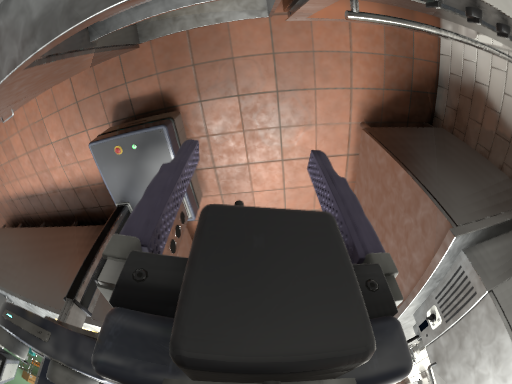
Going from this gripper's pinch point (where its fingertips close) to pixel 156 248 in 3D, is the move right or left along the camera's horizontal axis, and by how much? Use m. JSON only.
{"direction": "left", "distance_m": 0.040}

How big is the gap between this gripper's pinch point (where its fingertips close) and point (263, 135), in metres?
1.104

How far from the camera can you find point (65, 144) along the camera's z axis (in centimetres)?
120.8

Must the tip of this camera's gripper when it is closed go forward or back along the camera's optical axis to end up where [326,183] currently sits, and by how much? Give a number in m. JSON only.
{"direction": "back", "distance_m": 0.038}

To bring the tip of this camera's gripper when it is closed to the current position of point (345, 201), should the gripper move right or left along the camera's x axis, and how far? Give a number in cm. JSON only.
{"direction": "right", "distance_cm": 4.6}

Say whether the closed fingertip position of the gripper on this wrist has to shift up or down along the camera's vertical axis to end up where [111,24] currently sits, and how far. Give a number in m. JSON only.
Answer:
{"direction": "up", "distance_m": 0.473}

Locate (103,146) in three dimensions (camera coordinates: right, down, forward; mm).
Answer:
(-762, -227, 967)

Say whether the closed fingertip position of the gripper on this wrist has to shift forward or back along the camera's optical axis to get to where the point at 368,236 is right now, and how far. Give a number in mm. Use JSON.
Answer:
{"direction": "back", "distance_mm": 75}

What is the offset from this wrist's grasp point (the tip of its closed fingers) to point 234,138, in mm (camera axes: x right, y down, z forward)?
(-117, -266, 1076)

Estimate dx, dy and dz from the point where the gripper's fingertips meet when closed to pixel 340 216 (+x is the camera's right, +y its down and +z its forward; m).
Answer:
(0.042, 0.039, -0.061)

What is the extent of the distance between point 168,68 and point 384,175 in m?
1.148

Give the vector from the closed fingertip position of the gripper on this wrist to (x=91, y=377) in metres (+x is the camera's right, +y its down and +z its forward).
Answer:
(-0.359, 0.434, 0.130)

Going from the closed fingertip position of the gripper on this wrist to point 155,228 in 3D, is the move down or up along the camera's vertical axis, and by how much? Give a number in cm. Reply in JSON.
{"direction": "down", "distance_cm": 4.2}

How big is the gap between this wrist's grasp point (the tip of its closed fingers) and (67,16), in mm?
340

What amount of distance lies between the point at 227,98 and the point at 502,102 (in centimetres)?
137.6

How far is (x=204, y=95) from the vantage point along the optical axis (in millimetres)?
1099

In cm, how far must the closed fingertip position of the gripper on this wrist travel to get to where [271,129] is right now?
109.5

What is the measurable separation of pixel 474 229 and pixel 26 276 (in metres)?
2.455

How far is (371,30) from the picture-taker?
87.5cm

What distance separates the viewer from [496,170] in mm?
628
